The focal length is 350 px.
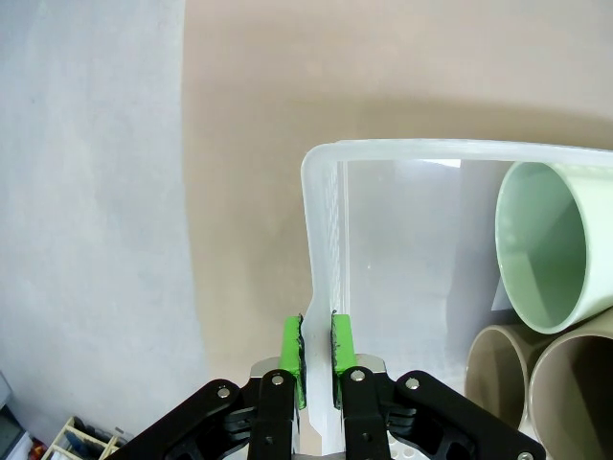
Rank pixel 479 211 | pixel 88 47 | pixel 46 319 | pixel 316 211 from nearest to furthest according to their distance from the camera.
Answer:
pixel 316 211
pixel 479 211
pixel 88 47
pixel 46 319

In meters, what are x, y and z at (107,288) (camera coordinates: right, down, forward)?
(-0.825, 0.222, 1.332)

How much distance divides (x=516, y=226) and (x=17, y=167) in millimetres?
1667

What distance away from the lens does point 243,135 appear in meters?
0.19

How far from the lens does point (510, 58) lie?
16.1cm

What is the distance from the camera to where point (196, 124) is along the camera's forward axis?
0.19 m

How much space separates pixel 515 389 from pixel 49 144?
4.981ft

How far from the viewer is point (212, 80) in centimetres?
17.8

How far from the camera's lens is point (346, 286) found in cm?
21.0

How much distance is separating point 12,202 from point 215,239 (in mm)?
1587

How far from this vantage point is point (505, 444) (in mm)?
71

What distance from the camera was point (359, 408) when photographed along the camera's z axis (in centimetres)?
9.0

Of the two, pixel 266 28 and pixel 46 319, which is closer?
pixel 266 28

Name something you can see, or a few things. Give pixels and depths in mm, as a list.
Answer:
- thin basket wall [321,240]: 139 mm
- mint green cup [542,243]: 177 mm

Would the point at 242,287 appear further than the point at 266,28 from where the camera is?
Yes

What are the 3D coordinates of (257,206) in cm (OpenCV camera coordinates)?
(-2.6, -1.9, 20.9)

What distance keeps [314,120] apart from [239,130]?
0.04 metres

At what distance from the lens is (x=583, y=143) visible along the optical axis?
0.18m
